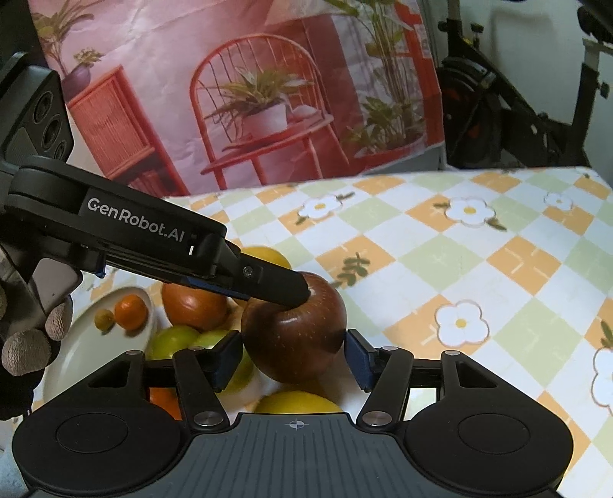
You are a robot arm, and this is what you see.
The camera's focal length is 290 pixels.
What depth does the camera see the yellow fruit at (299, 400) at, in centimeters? 12.8 cm.
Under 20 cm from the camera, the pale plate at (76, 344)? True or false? False.
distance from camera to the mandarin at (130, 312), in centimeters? 27.1 cm.
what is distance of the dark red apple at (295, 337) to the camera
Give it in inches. 5.2 in.
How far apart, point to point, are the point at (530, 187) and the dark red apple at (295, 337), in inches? 13.1 in.
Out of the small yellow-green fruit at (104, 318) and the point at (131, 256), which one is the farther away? The small yellow-green fruit at (104, 318).
